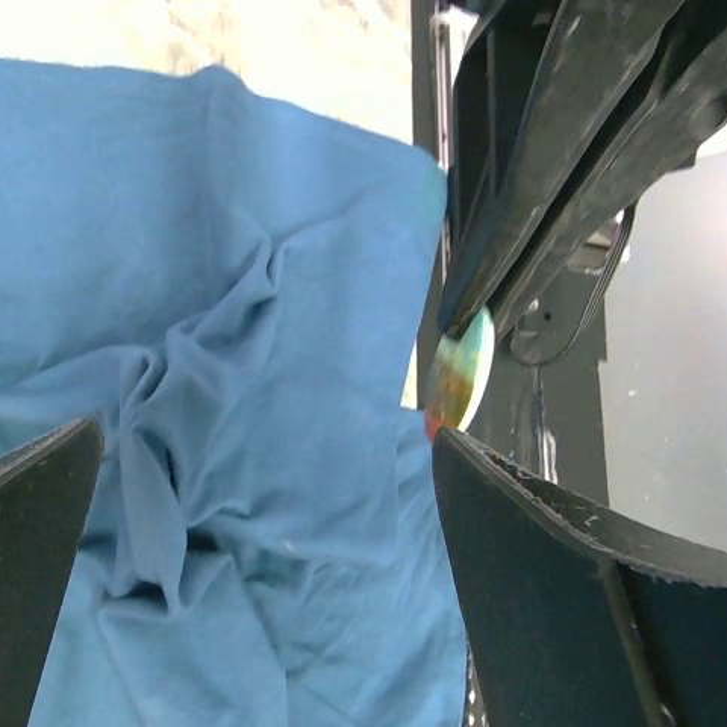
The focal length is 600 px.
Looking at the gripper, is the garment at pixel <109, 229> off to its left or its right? Left.
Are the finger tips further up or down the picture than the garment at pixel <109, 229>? Down.
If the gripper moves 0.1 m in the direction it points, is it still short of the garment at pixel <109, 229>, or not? Yep.
